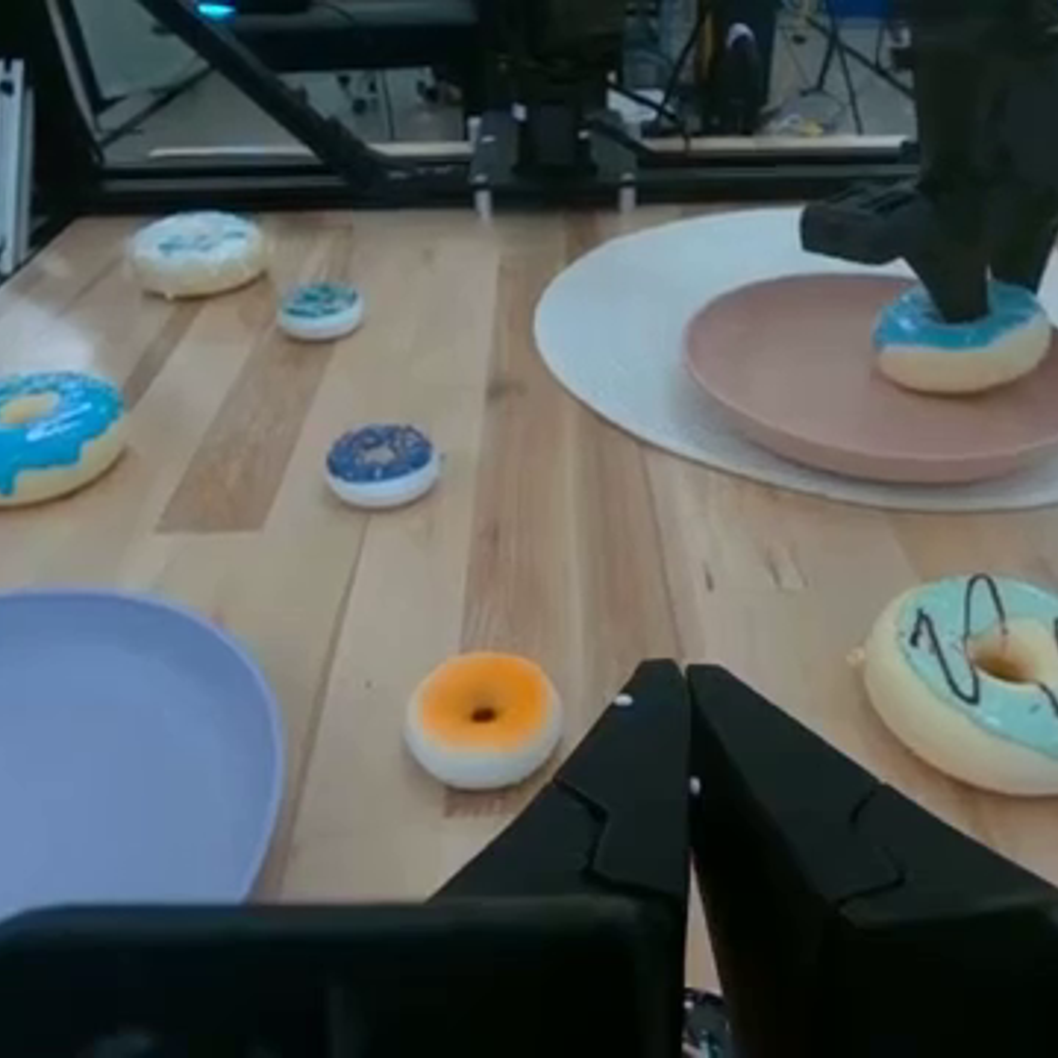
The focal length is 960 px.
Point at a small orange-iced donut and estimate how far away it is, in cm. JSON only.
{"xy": [486, 703], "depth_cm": 30.2}
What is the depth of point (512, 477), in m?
0.428
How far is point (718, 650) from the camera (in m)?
0.340
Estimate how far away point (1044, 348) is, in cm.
45.3
